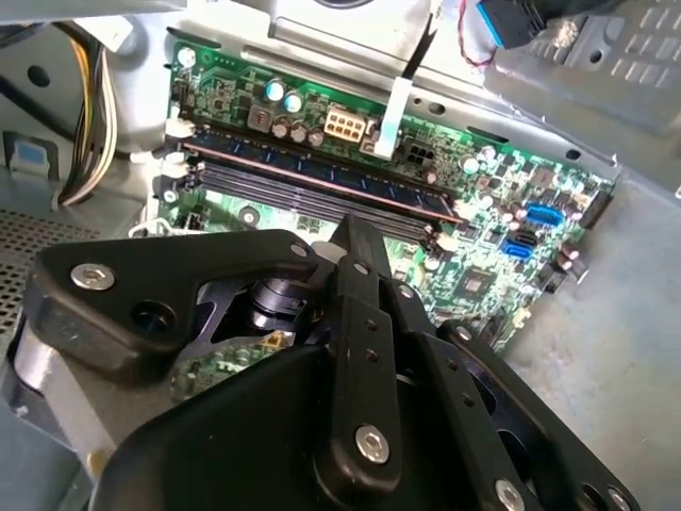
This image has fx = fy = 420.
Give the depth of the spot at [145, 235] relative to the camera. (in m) approx. 0.234 m
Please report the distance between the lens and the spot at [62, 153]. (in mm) approx. 228 mm
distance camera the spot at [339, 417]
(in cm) approx. 6.4 cm
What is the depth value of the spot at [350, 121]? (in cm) approx. 20.6 cm
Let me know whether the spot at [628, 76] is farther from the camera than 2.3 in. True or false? true
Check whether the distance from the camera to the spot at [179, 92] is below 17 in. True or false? true
